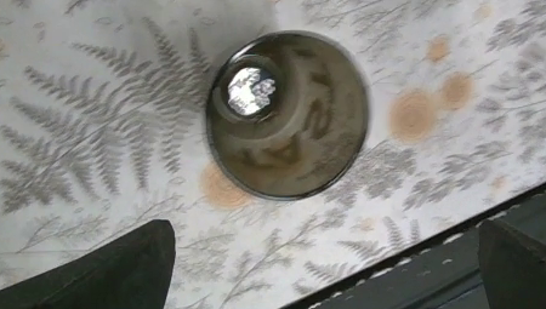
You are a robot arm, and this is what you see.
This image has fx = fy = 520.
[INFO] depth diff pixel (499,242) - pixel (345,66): -149 mm
